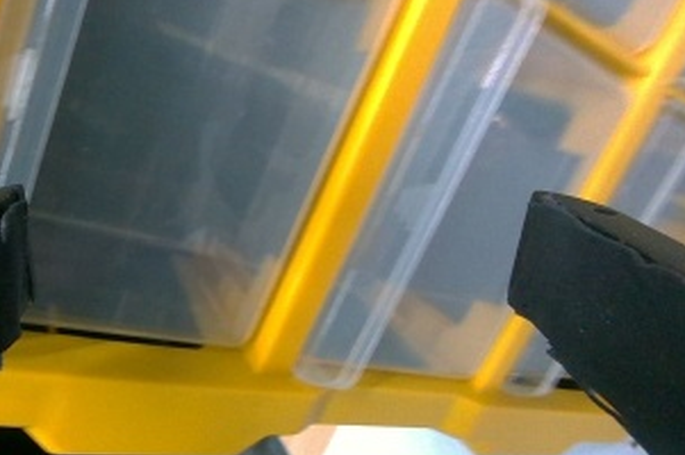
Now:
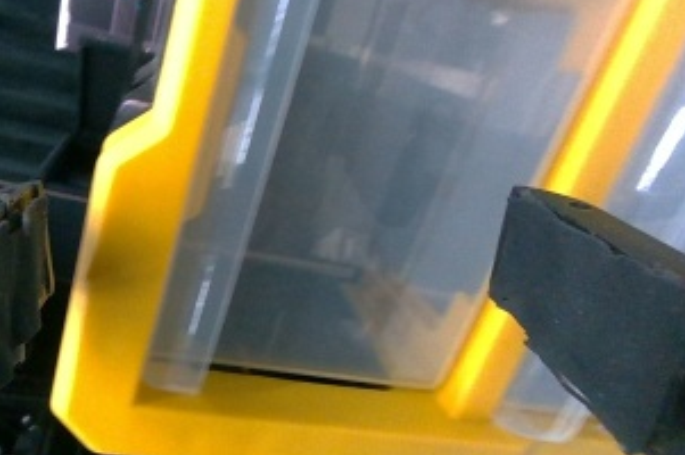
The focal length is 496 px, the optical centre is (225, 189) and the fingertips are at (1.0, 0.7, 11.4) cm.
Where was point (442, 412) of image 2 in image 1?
[248, 368]
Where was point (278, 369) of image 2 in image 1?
[88, 329]
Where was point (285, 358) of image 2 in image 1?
[96, 318]
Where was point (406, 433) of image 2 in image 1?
[210, 387]
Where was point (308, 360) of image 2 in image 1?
[120, 320]
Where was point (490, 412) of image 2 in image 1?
[291, 367]
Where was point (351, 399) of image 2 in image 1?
[161, 357]
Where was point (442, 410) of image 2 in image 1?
[248, 366]
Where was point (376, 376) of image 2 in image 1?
[188, 335]
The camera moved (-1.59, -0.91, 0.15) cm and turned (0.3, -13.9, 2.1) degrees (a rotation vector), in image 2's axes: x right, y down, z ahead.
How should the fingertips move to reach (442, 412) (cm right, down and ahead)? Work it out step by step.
In image 1: (248, 368)
Lens distortion: small
Without the rotation = (248, 368) rotated by (-0.3, 13.9, -2.1) degrees = (380, 376)
Disparity in x = 380 - 442 = -62 px
Pixels from centre = 380 - 225 = 155 px
Depth = (focal length · move right - pixels from centre · move ahead) / disparity = (496 · (-1.59) - 155 · 0.15) / (-62) = (-788.64 - 23.25) / (-62) = -811.89 / (-62) = 13.1 cm
Right of the camera = (x - centre x) · depth / focal length = (442 - 225) · 13.1 / 496 = 5.7 cm
Down from the camera = (y - centre y) · depth / focal length = (412 - 189) · 13.1 / 496 = 5.9 cm
From the fingertips = (right, down, depth) - fingertips = (5.7, 5.9, 13.1) - (1.0, 0.7, 11.4) = (4.7, 5.2, 1.7) cm
Between the fingers? no
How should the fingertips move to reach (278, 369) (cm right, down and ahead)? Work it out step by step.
In image 1: (88, 329)
Lens distortion: small
Without the rotation = (88, 329) rotated by (-0.3, 13.9, -2.1) degrees = (217, 330)
Disparity in x = 217 - 278 = -61 px
Pixels from centre = 217 - 225 = -8 px
Depth = (focal length · move right - pixels from centre · move ahead) / disparity = (496 · (-1.59) - (-8) · 0.15) / (-61) = (-788.64 - (-1.2)) / (-61) = -787.44 / (-61) = 12.9 cm
Right of the camera = (x - centre x) · depth / focal length = (278 - 225) · 12.9 / 496 = 1.4 cm
Down from the camera = (y - centre y) · depth / focal length = (369 - 189) · 12.9 / 496 = 4.7 cm
From the fingertips = (right, down, depth) - fingertips = (1.4, 4.7, 12.9) - (1.0, 0.7, 11.4) = (0.4, 4.0, 1.5) cm
Between the fingers? no
